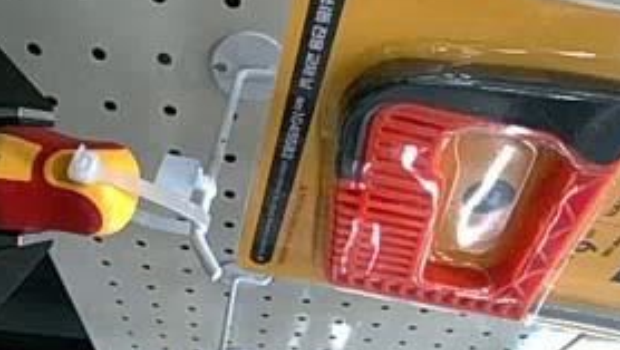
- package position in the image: (378, 212)
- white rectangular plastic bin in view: No
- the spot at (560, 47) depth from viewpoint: 12.4 cm
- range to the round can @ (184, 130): Round can not found
